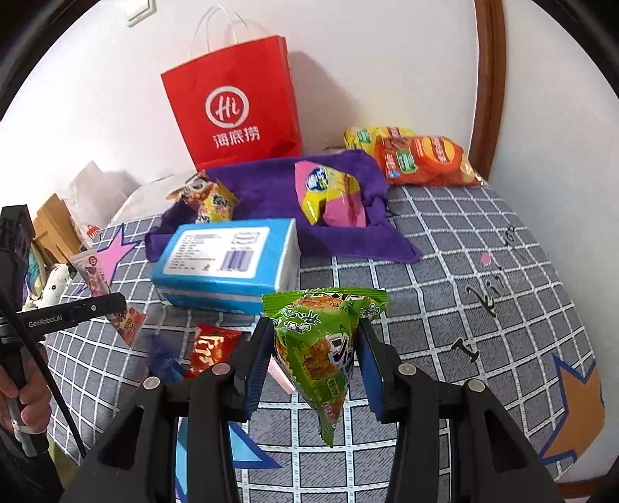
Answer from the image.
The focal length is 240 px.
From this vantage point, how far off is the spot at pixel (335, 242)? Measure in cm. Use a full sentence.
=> The spot at pixel (335, 242) sits 26.6 cm from the camera.
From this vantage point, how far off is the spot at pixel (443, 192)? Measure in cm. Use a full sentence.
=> The spot at pixel (443, 192) sits 34.5 cm from the camera.
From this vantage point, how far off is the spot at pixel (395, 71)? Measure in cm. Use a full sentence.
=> The spot at pixel (395, 71) sits 37.1 cm from the camera.
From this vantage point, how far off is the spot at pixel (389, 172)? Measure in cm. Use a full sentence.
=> The spot at pixel (389, 172) sits 34.4 cm from the camera.
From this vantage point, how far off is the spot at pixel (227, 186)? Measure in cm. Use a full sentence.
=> The spot at pixel (227, 186) sits 41.0 cm from the camera.
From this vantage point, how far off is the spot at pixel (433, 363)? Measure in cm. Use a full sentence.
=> The spot at pixel (433, 363) sits 17.9 cm from the camera.
